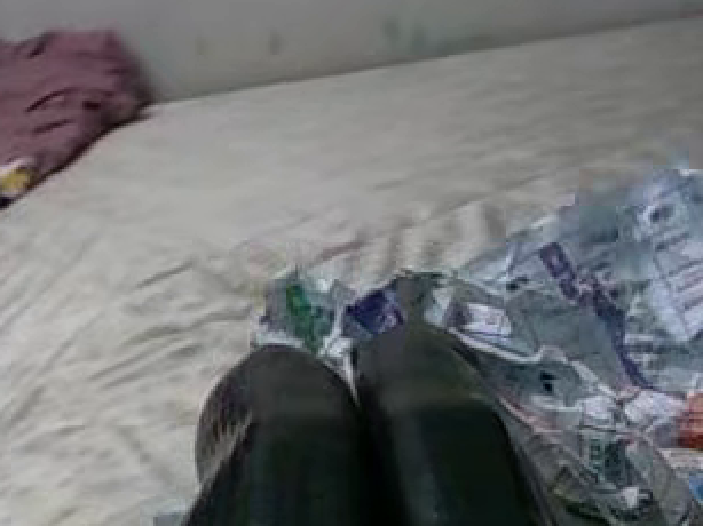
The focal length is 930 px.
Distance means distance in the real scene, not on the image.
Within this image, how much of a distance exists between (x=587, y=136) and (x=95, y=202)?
1.612 feet

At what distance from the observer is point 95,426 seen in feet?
1.594

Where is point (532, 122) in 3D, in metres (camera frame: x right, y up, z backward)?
(0.177, 0.137, -0.939)

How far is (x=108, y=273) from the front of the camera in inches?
28.81

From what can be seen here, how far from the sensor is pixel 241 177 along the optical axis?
3.057 ft

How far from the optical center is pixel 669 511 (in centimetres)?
10.3

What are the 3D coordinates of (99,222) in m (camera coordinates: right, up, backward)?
(-0.242, 0.037, -0.876)

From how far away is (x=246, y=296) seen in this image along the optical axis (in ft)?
2.068

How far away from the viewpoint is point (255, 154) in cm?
101.7

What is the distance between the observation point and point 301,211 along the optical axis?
0.789 metres

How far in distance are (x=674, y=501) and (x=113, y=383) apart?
0.468 m

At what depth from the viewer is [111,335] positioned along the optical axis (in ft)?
1.988

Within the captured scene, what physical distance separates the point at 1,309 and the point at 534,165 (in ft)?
1.474

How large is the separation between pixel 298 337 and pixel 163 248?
66.4cm

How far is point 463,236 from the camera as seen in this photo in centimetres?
66.2

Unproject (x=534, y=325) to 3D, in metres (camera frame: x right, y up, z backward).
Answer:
(0.024, -0.008, -0.123)
